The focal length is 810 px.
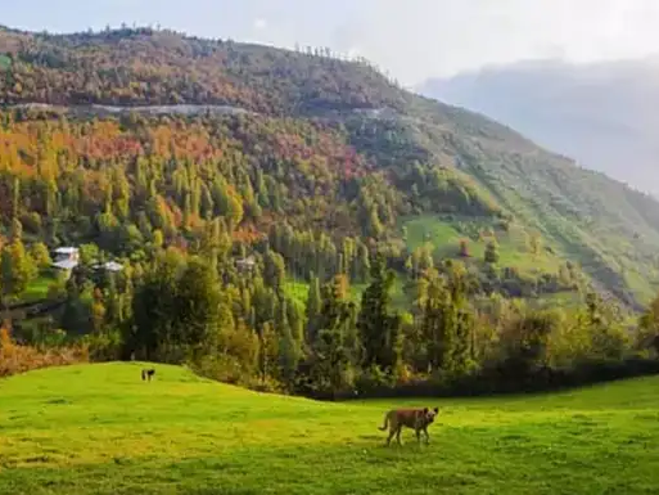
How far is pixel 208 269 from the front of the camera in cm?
7665

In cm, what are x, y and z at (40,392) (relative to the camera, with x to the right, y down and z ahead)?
(-1368, 687, 3808)

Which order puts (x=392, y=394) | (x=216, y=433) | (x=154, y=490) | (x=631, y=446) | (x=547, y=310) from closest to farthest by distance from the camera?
(x=154, y=490)
(x=631, y=446)
(x=216, y=433)
(x=392, y=394)
(x=547, y=310)

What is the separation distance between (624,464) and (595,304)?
204ft

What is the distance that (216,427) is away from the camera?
2614 cm

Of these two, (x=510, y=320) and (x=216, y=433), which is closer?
(x=216, y=433)

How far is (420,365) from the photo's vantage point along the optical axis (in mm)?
78466

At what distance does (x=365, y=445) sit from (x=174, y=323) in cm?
5433

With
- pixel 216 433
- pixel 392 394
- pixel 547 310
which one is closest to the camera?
pixel 216 433

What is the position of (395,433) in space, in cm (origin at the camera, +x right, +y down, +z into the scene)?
(185, 525, 2272)

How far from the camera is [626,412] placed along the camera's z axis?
28.5 m

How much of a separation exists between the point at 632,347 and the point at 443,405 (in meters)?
17.5

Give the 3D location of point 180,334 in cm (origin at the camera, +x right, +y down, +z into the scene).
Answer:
(-1361, 798, 7352)

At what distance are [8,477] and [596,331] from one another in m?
52.6

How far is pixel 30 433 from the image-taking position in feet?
81.5

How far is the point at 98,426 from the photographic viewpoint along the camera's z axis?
2662 centimetres

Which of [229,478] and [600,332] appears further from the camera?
[600,332]

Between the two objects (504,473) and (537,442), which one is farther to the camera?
(537,442)

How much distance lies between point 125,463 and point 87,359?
43312 millimetres

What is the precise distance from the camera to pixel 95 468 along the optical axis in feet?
63.6

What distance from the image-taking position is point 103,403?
34094mm

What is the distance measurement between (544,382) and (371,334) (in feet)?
75.6

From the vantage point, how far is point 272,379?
218 ft
